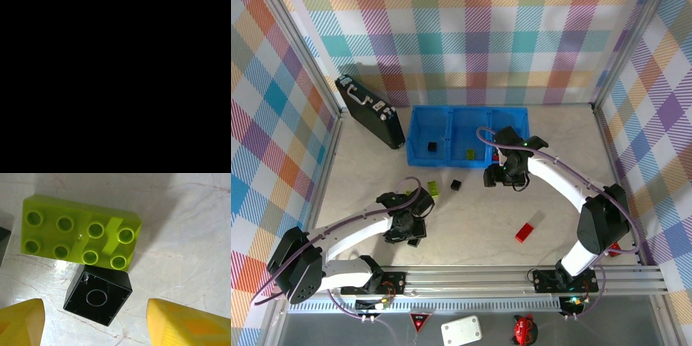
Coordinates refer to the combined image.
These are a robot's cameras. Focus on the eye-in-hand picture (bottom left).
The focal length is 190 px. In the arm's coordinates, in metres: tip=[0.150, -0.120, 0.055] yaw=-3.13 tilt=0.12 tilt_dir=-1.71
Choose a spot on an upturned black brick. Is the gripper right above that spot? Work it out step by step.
Upturned black brick: pixel (97, 296)
Where the gripper would land: (94, 286)
Gap right in the image ≈ 0.002 m
Gap up in the image ≈ -0.008 m
Image right, in the arm's axes = (cos(yaw), sin(yaw)) = (cos(-3.13), sin(-3.13)) = (-1.000, -0.012)
Image up, in the arm's axes = (-sin(yaw), cos(yaw)) = (0.012, -1.000)
Move = gap right × image right + gap up × image up = 0.002 × (-1.000, -0.012) + (-0.008) × (0.012, -1.000) = (-0.002, 0.008) m
New position = tip + move = (0.150, -0.120) + (-0.002, 0.008) = (0.148, -0.112) m
Distance to move = √((-0.002)² + 0.008²) = 0.008 m
Lined up (within 0.02 m)? 0.008 < 0.02, so yes
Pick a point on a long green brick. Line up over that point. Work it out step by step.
Long green brick: pixel (79, 237)
Where the gripper would land: (94, 286)
Gap right in the image ≈ -0.008 m
Gap up in the image ≈ 0.029 m
Image right, in the arm's axes = (cos(yaw), sin(yaw)) = (cos(-3.13), sin(-3.13)) = (-1.000, -0.012)
Image up, in the arm's axes = (-sin(yaw), cos(yaw)) = (0.012, -1.000)
Move = gap right × image right + gap up × image up = -0.008 × (-1.000, -0.012) + 0.029 × (0.012, -1.000) = (0.008, -0.029) m
New position = tip + move = (0.150, -0.120) + (0.008, -0.029) = (0.158, -0.149) m
Distance to move = √(0.008² + (-0.029)²) = 0.030 m
Already lined up (within 0.02 m)? 0.030 ≥ 0.02, so no
